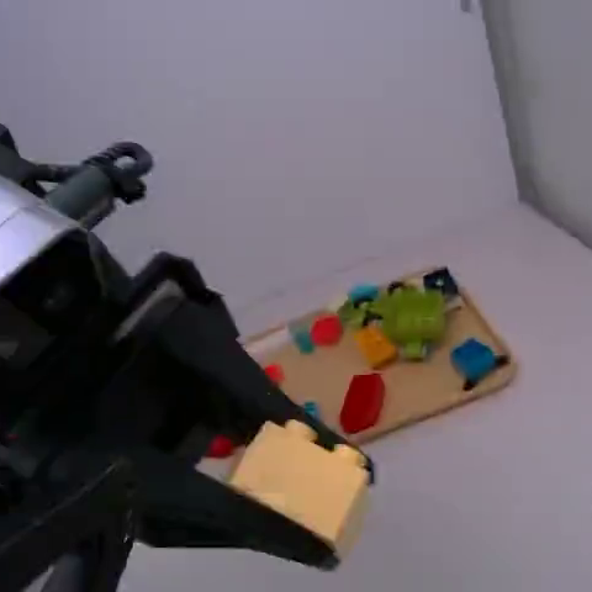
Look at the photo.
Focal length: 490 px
The wooden tray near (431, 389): how far in front of the fingers, along the direction the hand points in centimetres? Digits only.
Answer:
33.9
Is the yellow block near (299, 481) within 1.5 centimeters of the gripper's line of approach? Return a boolean.
Answer:
False
How far am I from the red block near (364, 405), measured at the fingertips in centimetres? Digits only.
Answer:
38.9
teleop check: sideways distance from claw to the wooden tray in centimetres?
Answer:
right by 6.5
Robot, how far forward along the approach axis is the yellow block near (299, 481) from your fingertips in centimetres? Digits only.
Answer:
2.5
